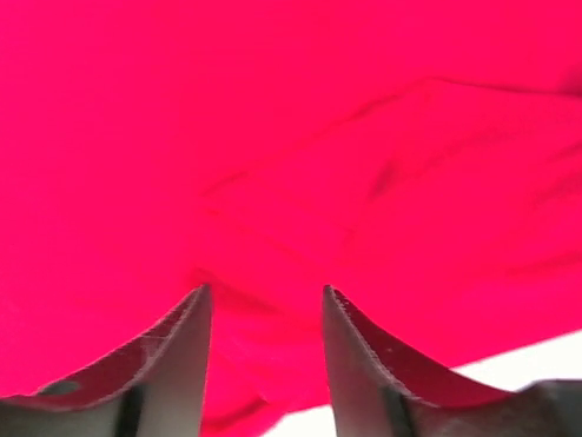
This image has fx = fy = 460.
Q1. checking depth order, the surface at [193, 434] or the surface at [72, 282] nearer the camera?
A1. surface at [193, 434]

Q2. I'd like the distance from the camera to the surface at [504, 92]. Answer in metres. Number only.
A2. 0.202

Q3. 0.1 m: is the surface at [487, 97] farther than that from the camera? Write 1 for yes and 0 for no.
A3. 1

